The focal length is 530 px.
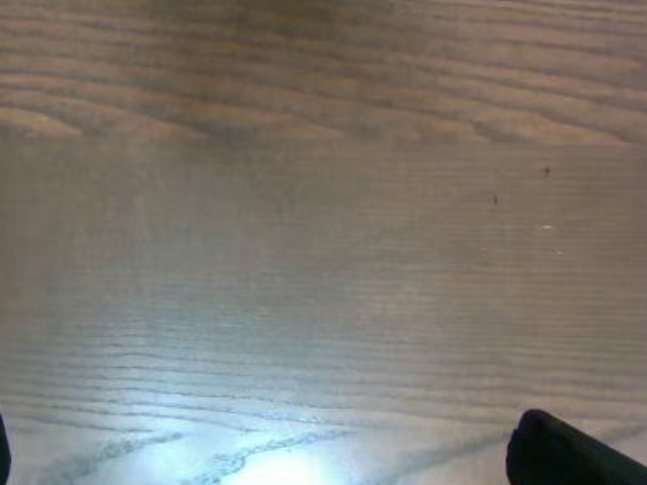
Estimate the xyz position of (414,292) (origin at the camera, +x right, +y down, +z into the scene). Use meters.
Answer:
(0.055, 0.032, 0.338)

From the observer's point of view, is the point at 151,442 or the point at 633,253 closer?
the point at 151,442

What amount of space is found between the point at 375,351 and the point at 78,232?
19.6 cm

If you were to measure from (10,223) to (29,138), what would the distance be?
0.052m

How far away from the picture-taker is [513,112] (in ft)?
1.145

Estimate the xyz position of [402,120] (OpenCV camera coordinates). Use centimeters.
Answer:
(4.8, -7.5, 33.7)

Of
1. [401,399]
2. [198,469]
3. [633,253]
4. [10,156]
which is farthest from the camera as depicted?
[633,253]

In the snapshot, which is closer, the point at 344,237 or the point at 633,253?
the point at 344,237

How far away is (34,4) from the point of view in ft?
0.976

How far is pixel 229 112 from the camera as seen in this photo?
1.043 feet

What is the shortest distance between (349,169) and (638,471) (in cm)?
26.9

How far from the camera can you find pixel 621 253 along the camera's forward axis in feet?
1.187

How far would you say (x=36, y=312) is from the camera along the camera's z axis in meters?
0.298

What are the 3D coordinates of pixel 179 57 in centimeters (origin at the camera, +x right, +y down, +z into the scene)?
(-8.8, -11.2, 31.2)

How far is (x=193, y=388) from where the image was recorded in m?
0.315

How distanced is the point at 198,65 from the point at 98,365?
0.632 feet

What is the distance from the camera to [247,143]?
1.049ft

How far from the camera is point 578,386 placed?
0.357 meters

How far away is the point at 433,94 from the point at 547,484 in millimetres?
285

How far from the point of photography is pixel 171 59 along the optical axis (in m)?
0.312

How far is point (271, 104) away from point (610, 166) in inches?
8.65

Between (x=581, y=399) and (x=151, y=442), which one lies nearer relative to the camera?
(x=151, y=442)

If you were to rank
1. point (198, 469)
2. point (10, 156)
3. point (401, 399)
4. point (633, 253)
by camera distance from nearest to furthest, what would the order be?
point (10, 156) → point (198, 469) → point (401, 399) → point (633, 253)
